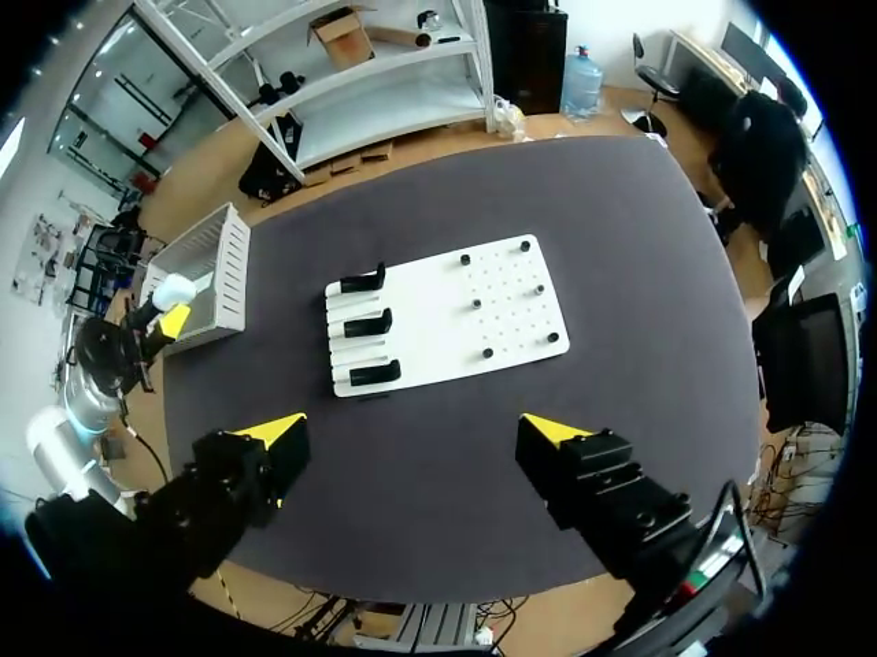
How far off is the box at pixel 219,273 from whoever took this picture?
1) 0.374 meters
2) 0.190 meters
1
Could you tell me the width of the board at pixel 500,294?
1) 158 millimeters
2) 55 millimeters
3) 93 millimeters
1
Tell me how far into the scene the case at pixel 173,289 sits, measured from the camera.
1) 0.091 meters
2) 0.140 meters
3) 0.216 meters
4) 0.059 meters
3
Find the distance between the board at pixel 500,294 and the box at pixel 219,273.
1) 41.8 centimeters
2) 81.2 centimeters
1
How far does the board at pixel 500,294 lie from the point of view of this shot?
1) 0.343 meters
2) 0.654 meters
1
